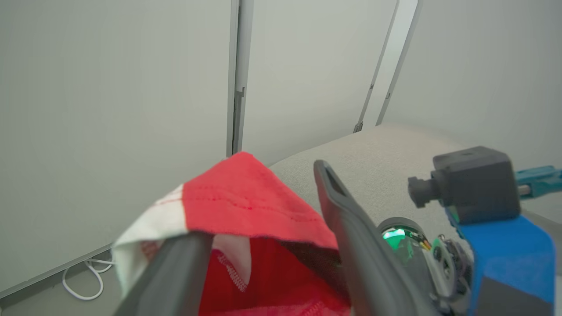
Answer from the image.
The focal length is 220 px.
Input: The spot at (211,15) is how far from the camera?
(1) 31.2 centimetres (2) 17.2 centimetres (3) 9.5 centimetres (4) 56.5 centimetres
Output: (4) 56.5 centimetres
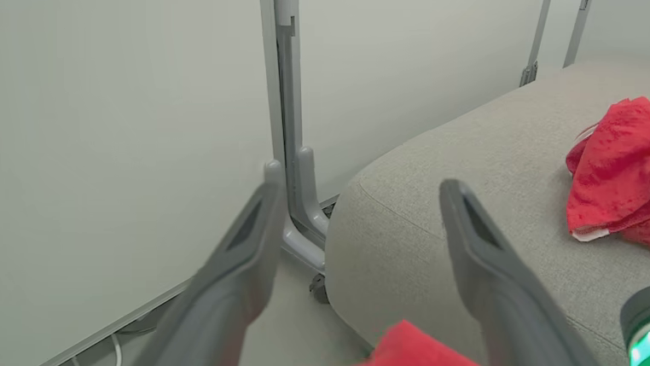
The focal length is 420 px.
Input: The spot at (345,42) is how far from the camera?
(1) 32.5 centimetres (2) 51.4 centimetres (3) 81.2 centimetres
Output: (3) 81.2 centimetres
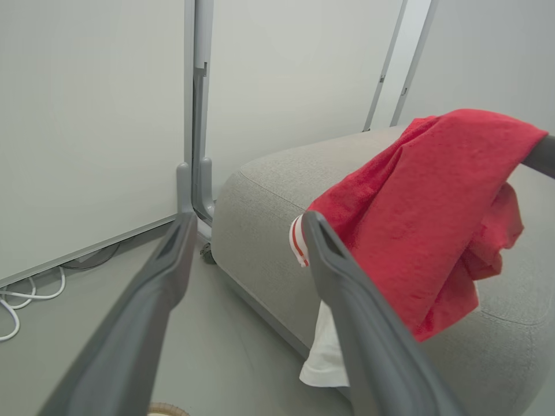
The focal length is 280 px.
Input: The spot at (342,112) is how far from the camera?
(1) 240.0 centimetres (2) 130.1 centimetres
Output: (2) 130.1 centimetres
